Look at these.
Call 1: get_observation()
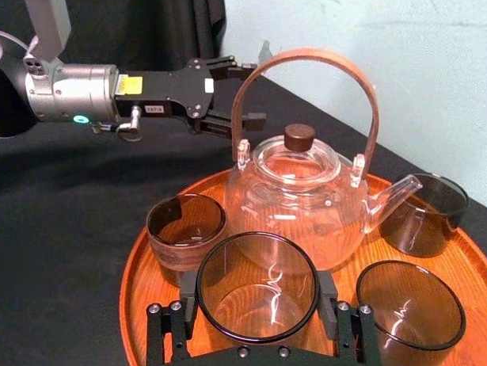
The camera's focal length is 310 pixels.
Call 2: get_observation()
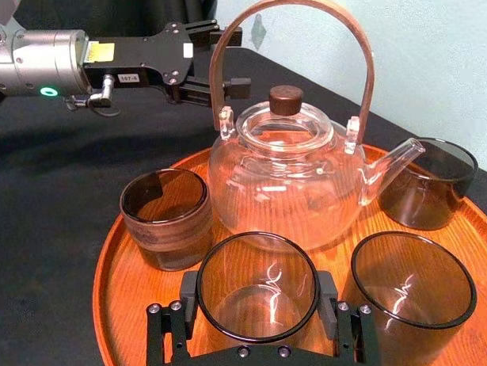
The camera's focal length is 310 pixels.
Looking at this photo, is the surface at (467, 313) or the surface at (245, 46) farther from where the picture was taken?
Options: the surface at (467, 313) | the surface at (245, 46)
the surface at (245, 46)

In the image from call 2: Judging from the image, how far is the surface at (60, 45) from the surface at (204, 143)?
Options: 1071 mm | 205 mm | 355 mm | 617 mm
205 mm

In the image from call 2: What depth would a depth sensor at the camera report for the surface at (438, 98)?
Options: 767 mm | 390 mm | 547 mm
390 mm

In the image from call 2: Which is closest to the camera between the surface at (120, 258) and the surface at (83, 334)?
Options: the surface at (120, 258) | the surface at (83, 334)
the surface at (83, 334)

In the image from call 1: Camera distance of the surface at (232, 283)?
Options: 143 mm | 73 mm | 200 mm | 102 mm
200 mm

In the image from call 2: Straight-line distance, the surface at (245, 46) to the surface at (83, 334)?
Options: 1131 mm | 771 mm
771 mm

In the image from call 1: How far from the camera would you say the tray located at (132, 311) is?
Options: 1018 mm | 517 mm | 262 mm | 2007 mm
262 mm

